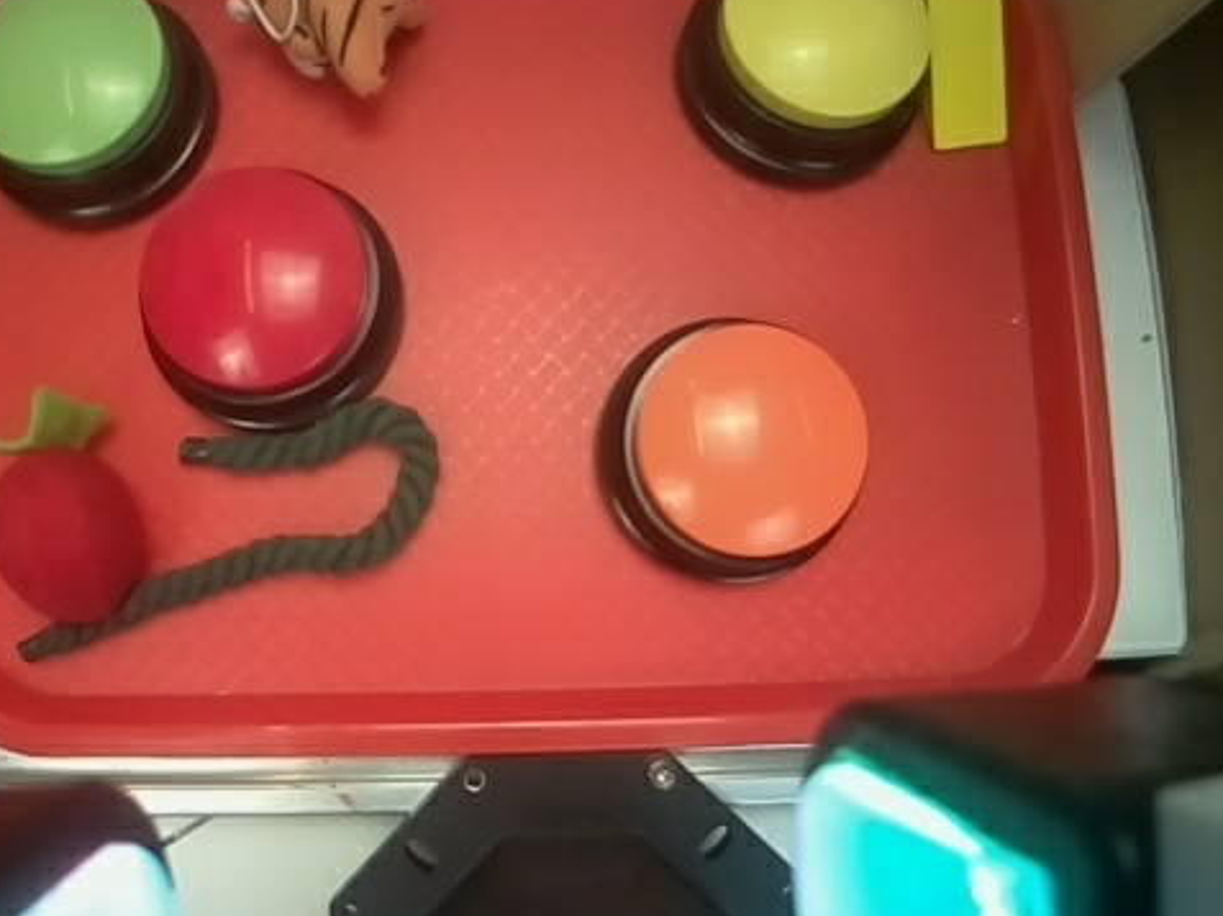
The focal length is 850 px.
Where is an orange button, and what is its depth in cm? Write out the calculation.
Position in the image: (749, 416)
Edge pixels: (749, 324), (749, 558)
Size in the image = 558 - 324 = 234 px
Actual size ≈ 7.2 cm
Distance = focal length × actual size / size in the image = 850 × 7.2 / 234 = 26.2 cm
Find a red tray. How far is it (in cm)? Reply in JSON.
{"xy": [526, 160], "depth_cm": 28.9}
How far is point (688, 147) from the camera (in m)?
0.290
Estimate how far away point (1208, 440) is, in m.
0.285
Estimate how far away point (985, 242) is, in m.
0.291
